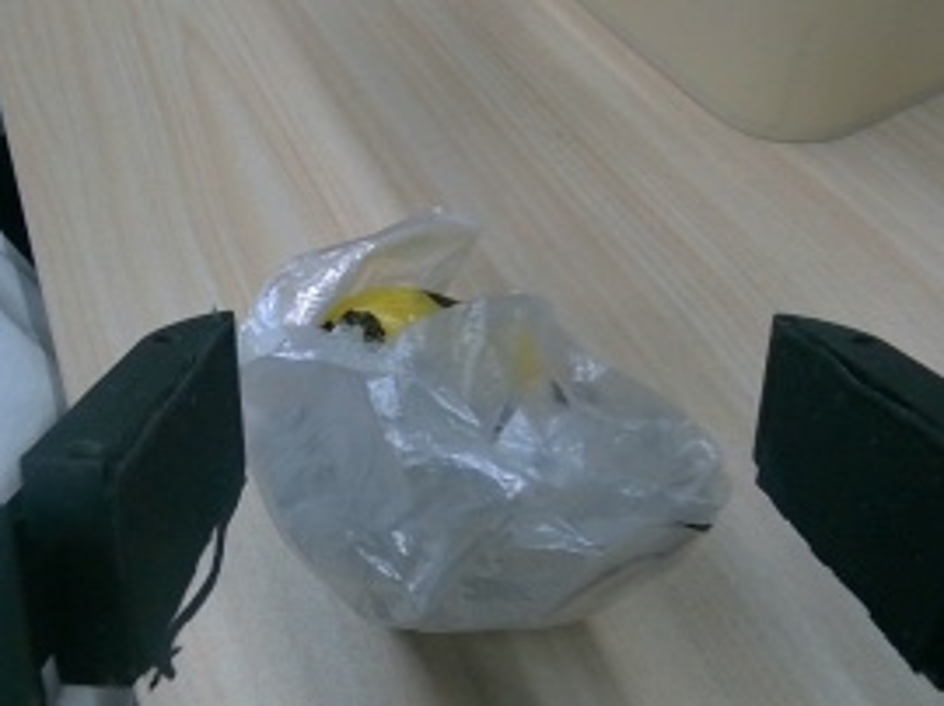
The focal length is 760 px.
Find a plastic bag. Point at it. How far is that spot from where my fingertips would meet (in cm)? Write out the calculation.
Where the fingertips would meet: pixel (492, 351), depth ≈ 11.2 cm
Plastic bag: pixel (491, 484), depth ≈ 10.5 cm
Ahead = object depth − fingertip depth = 10.5 − 11.2 = -0.7 cm
Right of the fingertips ≈ -0.1 cm
Down from the fingertips ≈ 1.8 cm
Total distance = √(ahead² + right² + down²) = √((-0.7)² + (-0.1)² + 1.8²) = 1.9 cm
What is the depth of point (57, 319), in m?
0.200
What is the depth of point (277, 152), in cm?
22.4
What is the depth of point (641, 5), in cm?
21.2
